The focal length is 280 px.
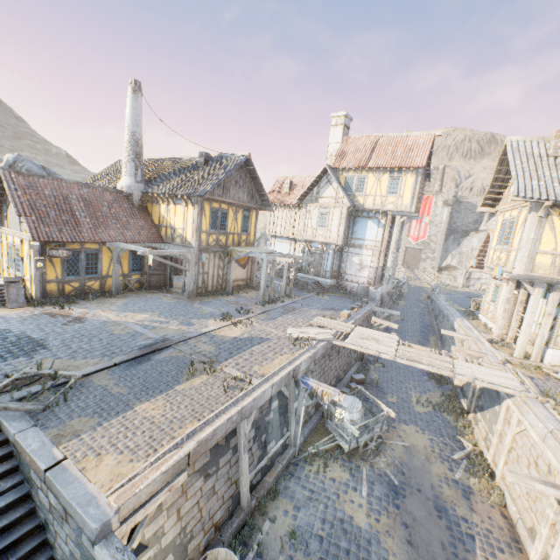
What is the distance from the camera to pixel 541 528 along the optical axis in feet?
24.3

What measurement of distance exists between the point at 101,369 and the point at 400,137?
24047 mm

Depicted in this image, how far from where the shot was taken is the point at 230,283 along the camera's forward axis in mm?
18875

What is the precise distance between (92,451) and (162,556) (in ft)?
8.23

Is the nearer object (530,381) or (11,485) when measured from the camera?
(11,485)

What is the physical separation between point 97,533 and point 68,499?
2.75 feet

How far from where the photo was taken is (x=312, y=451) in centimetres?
1005

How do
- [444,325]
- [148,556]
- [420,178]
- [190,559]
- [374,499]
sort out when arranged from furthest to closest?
[444,325] > [420,178] > [374,499] > [190,559] > [148,556]

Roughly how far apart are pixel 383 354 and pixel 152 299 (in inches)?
479

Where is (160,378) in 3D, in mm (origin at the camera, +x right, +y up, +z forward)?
(-3519, -2900, 8250)

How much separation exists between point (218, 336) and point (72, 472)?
22.4 ft

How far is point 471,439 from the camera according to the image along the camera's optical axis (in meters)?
11.8

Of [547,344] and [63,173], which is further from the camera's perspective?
[63,173]

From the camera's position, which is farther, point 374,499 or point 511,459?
point 511,459

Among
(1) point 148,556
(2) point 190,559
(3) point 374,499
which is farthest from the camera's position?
(3) point 374,499

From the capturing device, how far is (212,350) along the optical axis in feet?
33.9

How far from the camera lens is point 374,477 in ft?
31.7

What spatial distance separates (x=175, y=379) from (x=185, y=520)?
3.35 m

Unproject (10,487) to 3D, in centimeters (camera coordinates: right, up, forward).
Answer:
(-539, -416, 561)

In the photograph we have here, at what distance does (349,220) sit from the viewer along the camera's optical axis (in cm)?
2261

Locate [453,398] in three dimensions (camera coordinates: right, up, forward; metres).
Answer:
(9.32, -6.36, 15.03)

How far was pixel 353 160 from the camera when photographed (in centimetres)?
2195

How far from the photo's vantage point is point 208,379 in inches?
335
